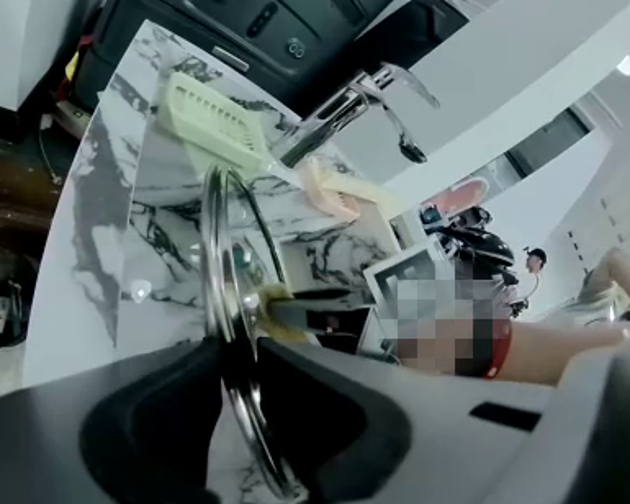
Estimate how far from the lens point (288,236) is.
It's 45 cm away.

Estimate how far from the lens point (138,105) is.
It's 10 cm away.

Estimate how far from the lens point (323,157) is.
It's 39 cm away.

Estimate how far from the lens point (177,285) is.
It's 26 cm away.

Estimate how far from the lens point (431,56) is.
It's 52 cm away.

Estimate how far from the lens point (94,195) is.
It's 7 cm away.

